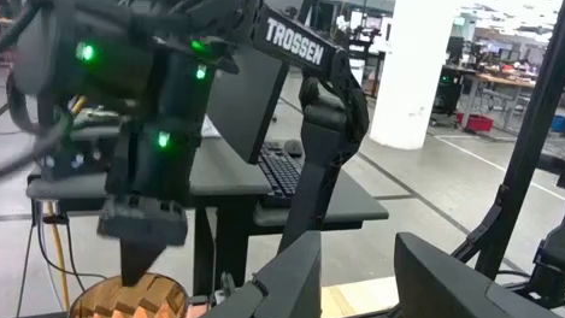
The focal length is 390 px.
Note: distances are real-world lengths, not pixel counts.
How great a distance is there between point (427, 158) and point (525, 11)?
2.44 m

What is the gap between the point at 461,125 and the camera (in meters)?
5.53

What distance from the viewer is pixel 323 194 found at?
51.4 cm

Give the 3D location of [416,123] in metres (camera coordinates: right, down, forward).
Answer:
(1.502, -0.398, 4.263)

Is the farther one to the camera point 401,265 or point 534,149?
point 534,149

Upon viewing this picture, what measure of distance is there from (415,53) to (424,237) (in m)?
2.18

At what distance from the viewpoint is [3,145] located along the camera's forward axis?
3.22 meters

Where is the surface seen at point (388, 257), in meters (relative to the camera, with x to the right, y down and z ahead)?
(0.659, 0.608, 2.337)

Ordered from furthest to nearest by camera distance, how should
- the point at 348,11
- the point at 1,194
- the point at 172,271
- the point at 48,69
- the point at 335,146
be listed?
the point at 348,11 → the point at 1,194 → the point at 172,271 → the point at 335,146 → the point at 48,69

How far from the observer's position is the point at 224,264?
0.91 meters

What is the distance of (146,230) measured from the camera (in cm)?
28.0

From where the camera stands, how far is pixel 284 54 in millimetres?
387

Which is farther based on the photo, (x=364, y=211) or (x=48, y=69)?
(x=364, y=211)

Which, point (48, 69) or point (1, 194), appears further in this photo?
point (1, 194)

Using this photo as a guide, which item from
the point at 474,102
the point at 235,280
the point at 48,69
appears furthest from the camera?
the point at 474,102

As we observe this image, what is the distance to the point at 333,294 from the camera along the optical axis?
2.475 feet

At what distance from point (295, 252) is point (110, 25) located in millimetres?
244

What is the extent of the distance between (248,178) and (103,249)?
1544mm

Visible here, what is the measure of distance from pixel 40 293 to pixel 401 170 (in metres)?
3.06

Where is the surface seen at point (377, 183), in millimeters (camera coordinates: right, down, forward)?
(862, 223, 3443)

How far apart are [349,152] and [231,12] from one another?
25.5cm

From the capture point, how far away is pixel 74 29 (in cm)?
25.6

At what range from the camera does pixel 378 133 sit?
176.05 inches
